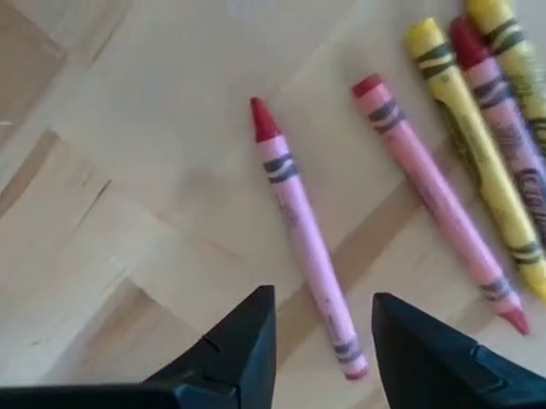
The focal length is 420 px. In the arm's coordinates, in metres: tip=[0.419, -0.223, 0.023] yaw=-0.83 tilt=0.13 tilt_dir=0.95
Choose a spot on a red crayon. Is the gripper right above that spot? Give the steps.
Red crayon: pixel (305, 254)
Spot straight below the gripper: (331, 276)
Error right in the picture: about -0.008 m
Error up in the picture: about 0.007 m
Picture right, in the arm's axes = (cos(yaw), sin(yaw)) = (cos(-0.83), sin(-0.83)) = (0.675, -0.738)
Picture up, in the arm's axes = (-sin(yaw), cos(yaw)) = (0.738, 0.675)
Move = error right * picture right + error up * picture up = -0.008 * (0.675, -0.738) + 0.007 * (0.738, 0.675) = (0.000, 0.011) m
New position = tip + move = (0.419, -0.223) + (0.000, 0.011) = (0.419, -0.212) m
Length of the move = sqrt(0.000^2 + 0.011^2) = 0.011 m
Lined up (within 0.02 m)? 0.011 < 0.02, so yes
